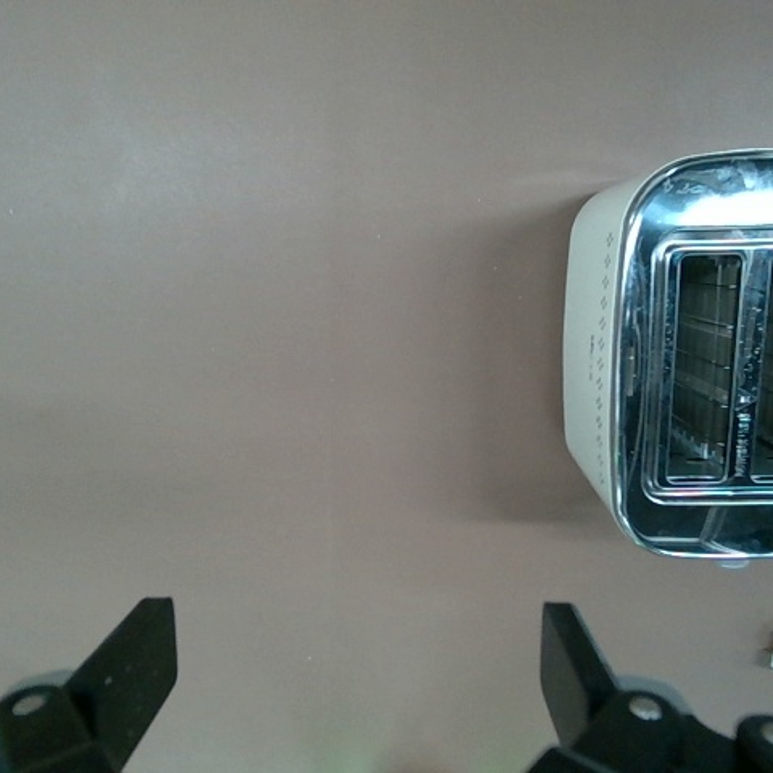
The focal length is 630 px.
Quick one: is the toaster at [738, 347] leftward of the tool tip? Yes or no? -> No
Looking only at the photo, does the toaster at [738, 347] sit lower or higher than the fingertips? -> Higher
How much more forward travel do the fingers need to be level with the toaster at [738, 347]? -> About 8.7 in
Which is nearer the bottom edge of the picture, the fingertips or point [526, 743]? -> Point [526, 743]
